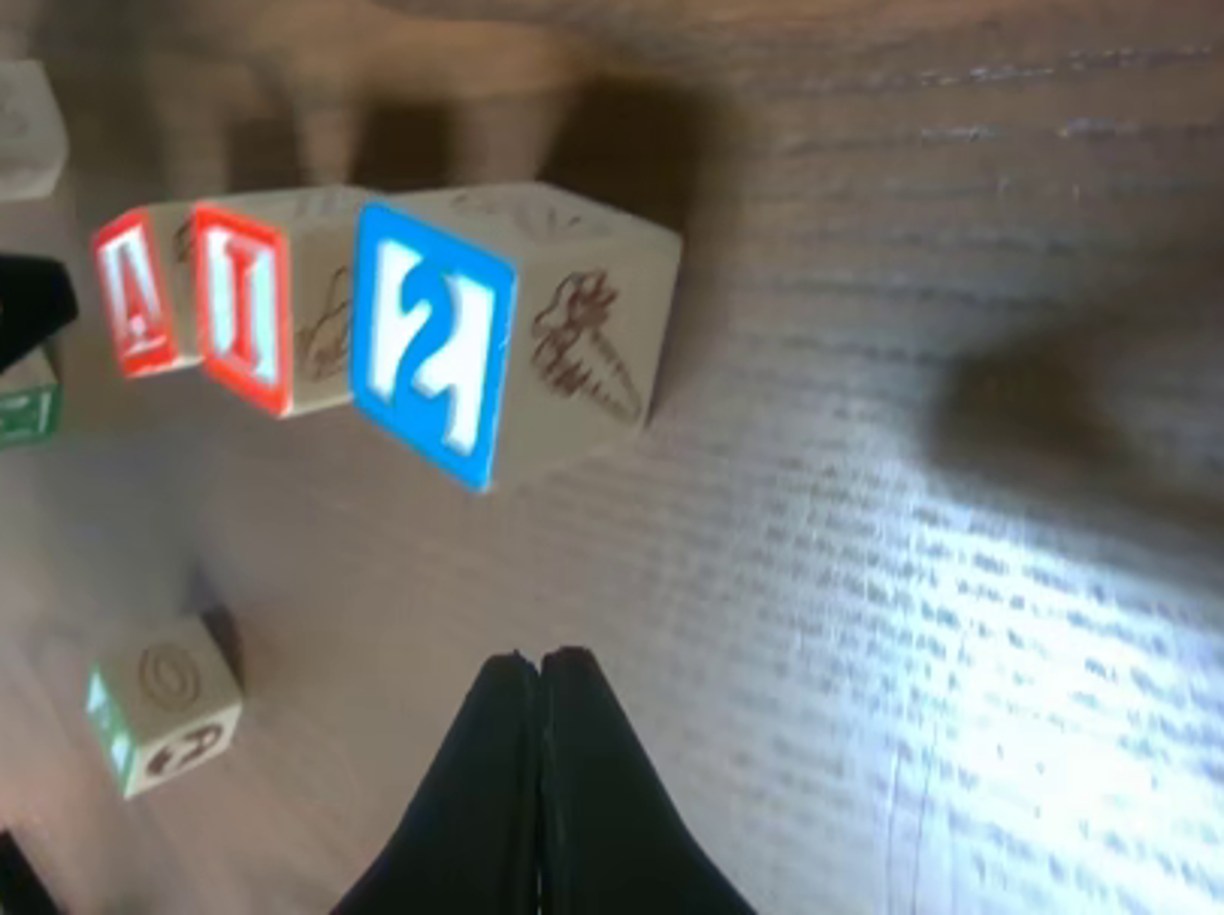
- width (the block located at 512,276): 1.6 inches
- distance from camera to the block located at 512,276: 4.2 inches
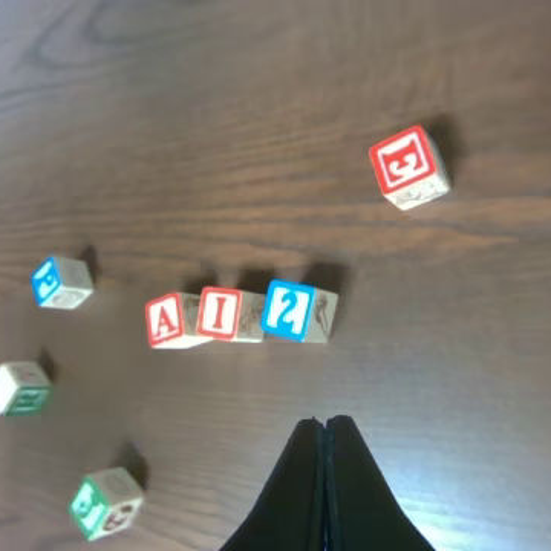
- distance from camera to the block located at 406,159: 10.0 inches
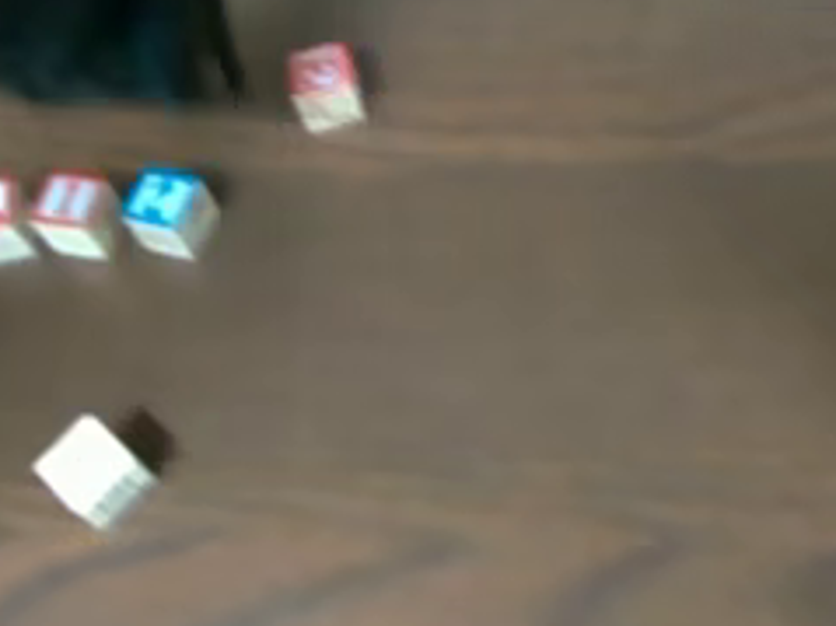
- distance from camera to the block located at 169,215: 21.1 inches
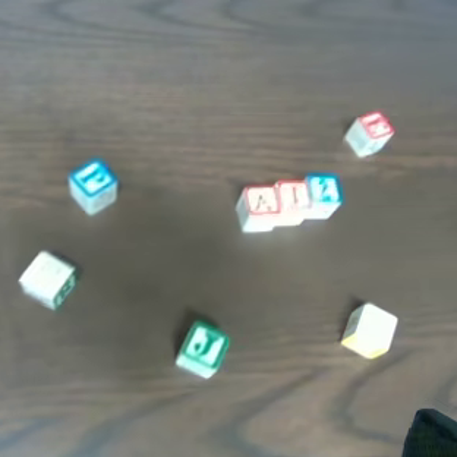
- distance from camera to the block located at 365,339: 15.2 inches
